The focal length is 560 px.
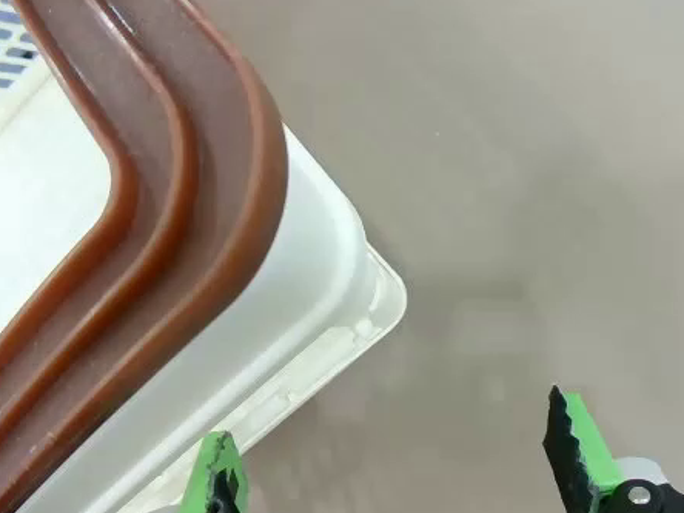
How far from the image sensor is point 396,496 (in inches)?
9.23

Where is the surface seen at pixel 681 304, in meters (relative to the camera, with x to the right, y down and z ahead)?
(0.154, 0.020, 0.221)

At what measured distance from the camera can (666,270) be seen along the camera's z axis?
0.735 feet

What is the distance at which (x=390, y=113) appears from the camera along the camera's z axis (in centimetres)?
25.8

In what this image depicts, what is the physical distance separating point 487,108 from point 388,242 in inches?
3.08

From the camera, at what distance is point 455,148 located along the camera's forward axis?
0.818 feet

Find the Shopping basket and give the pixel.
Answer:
(134, 184)

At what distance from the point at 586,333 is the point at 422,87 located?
136 millimetres

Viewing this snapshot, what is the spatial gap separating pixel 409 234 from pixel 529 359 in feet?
0.252

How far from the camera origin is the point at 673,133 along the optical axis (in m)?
0.230

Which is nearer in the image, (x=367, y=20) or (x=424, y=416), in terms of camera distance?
(x=424, y=416)

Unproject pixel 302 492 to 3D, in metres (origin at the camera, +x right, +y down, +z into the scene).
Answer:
(-0.019, 0.109, 0.243)

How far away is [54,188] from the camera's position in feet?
0.939

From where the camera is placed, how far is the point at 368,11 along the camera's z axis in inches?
10.51

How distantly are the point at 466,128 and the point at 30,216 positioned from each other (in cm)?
24.2

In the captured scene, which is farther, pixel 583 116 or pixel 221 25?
pixel 221 25

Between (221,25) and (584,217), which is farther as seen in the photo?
(221,25)

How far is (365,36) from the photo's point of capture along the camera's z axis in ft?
0.871
